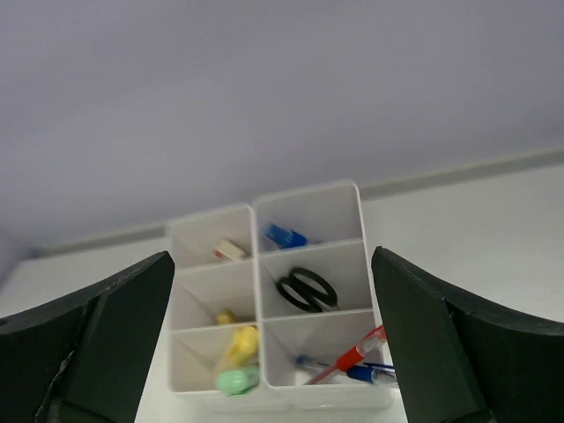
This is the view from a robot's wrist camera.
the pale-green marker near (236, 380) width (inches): 0.7
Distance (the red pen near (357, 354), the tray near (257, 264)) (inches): 4.3
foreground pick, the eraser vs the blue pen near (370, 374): blue pen
